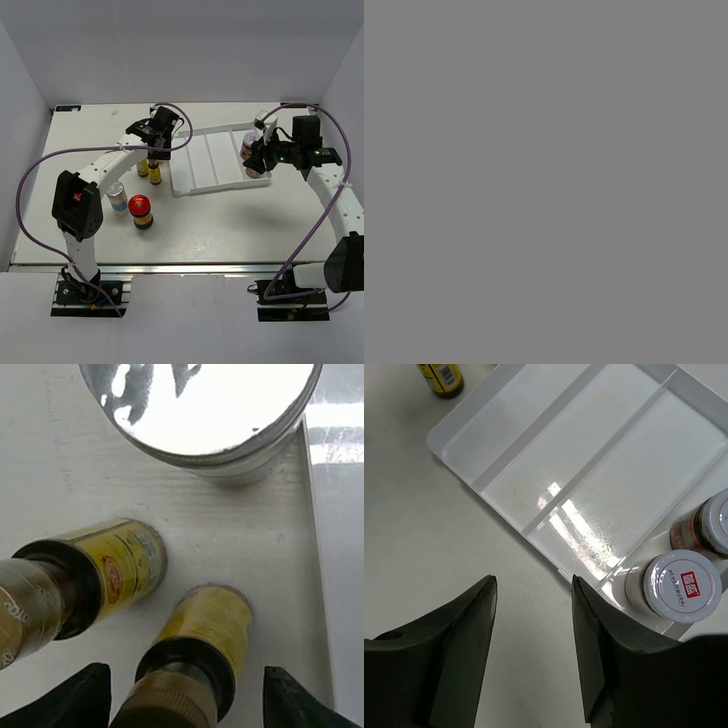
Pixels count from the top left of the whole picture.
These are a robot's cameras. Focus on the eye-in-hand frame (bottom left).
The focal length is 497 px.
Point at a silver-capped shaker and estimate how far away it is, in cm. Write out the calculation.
Location: (199, 377)
Endpoints: (93, 398), (310, 398)
Size in the image = 310 − 93 = 217 px
True size ≈ 5.1 cm
Depth = focal length × true size / size in the image = 497 × 5.1 / 217 = 11.7 cm
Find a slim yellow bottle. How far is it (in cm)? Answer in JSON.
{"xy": [187, 660], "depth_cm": 16.1}
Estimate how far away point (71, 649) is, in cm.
29.2
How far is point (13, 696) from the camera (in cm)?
30.5
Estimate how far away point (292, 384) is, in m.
0.11
